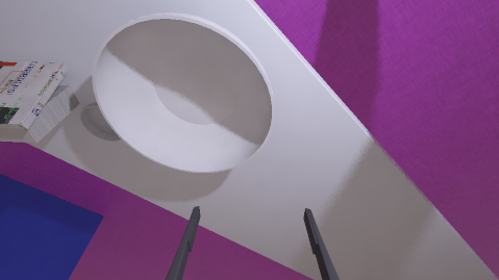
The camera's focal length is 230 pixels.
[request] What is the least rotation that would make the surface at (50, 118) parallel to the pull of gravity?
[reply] around 0°
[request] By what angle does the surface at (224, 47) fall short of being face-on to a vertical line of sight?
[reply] around 35°
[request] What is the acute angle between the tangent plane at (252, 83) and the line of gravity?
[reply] around 52°
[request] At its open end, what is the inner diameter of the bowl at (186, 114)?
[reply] around 24.7 cm
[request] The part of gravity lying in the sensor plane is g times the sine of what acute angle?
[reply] around 40°
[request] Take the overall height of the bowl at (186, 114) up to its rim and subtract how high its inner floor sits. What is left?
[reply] around 7.0 cm
